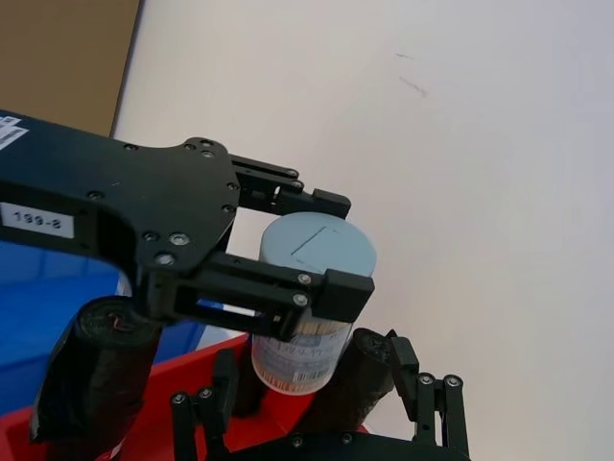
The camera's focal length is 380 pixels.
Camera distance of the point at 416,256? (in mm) 394
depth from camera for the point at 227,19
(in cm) 55.8
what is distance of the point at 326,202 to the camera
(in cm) 17.6
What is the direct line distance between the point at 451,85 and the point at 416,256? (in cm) 17.3
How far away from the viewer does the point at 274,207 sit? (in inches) 7.0
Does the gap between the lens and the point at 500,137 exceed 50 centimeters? No
